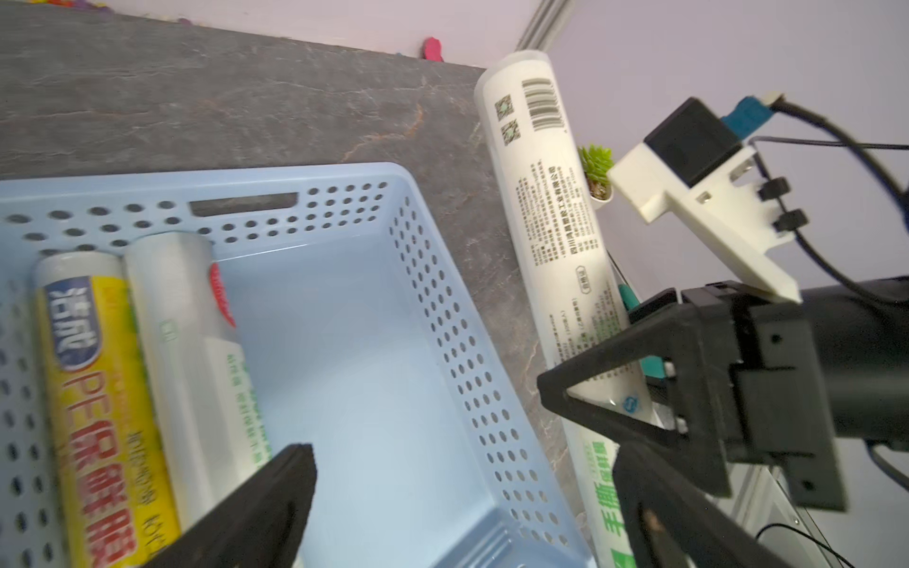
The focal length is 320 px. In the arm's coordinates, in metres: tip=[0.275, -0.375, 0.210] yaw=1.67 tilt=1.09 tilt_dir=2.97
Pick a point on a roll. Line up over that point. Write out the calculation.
Roll: at (213, 430)
Spot straight below the gripper: (341, 479)
Gap right in the image ~ -0.084 m
Gap up in the image ~ 0.021 m
Image right, in the arm's axes = (cos(yaw), sin(yaw)) = (cos(1.67), sin(1.67)) = (-0.099, 0.995)
Image up, in the arm's axes = (-sin(yaw), cos(yaw)) = (-0.995, -0.099)
Move = gap right * image right + gap up * image up = -0.084 * (-0.099, 0.995) + 0.021 * (-0.995, -0.099) = (-0.013, -0.086) m
Goal = tip + move = (0.275, -0.375) + (-0.013, -0.086) = (0.262, -0.461) m
Length of the move = sqrt((-0.013)**2 + (-0.086)**2) = 0.087 m
Lined up to begin with (within 0.02 m)? 0.087 >= 0.02, so no
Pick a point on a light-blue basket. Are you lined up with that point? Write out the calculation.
Light-blue basket: at (380, 377)
Spot straight below the gripper: (341, 479)
Gap right in the image ~ 0.019 m
Gap up in the image ~ 0.073 m
Image right, in the arm's axes = (cos(yaw), sin(yaw)) = (cos(1.67), sin(1.67)) = (-0.099, 0.995)
Image up, in the arm's axes = (-sin(yaw), cos(yaw)) = (-0.995, -0.099)
Move = gap right * image right + gap up * image up = 0.019 * (-0.099, 0.995) + 0.073 * (-0.995, -0.099) = (-0.075, 0.012) m
Goal = tip + move = (0.275, -0.375) + (-0.075, 0.012) = (0.200, -0.363) m
Length of the move = sqrt((-0.075)**2 + 0.012**2) = 0.076 m
Lined up (within 0.02 m)? 0.076 >= 0.02, so no
